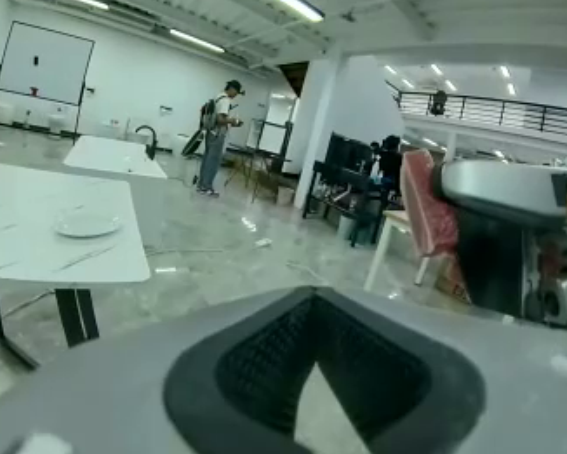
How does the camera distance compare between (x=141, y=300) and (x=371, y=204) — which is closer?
(x=141, y=300)

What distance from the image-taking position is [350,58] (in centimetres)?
373.8

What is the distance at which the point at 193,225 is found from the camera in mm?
2685

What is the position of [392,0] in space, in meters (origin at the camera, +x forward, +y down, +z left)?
(1.827, -2.207, -1.078)

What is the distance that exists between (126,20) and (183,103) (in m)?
2.077

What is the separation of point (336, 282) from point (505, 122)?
24.403ft

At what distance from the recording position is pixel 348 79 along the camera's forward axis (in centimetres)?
413.2

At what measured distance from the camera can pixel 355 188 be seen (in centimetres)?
338.0

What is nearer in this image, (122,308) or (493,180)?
(493,180)

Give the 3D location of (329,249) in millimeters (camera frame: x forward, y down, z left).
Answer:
(2971, 263, -511)

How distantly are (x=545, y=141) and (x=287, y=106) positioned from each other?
6.890 m

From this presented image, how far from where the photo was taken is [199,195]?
3662 millimetres

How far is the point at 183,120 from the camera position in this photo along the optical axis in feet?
16.762

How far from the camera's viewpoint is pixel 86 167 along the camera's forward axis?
1.572 m

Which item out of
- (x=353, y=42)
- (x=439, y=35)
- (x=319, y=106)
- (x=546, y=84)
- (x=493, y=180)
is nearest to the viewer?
(x=493, y=180)

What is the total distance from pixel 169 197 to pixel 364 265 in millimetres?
2472

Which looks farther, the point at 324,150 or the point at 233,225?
the point at 324,150

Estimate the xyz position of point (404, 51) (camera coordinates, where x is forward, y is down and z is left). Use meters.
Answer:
(2.743, -2.298, -1.630)

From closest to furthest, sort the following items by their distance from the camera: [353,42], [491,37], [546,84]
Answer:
[491,37] < [353,42] < [546,84]

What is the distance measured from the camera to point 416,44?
2.442 meters

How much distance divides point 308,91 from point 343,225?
2.578m

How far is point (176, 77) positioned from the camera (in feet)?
15.206

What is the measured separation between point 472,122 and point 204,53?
7.498m
